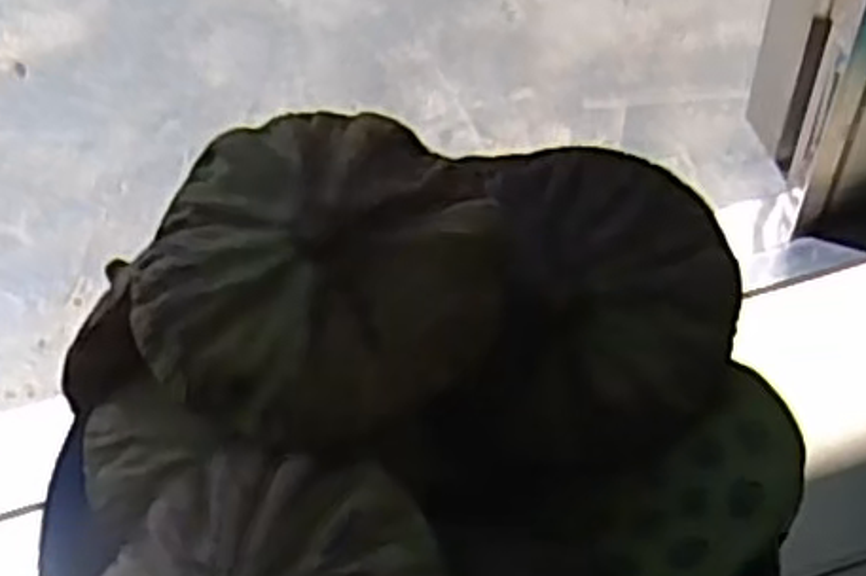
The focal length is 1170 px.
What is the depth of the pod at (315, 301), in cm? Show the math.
Endpoints: (127, 284), (505, 284)
Real size ~ 12.8 cm
Size in the image = 505 - 127 = 378 px
Depth = focal length * real size / size in the image = 1170 * 12.8 / 378 = 39.6 cm
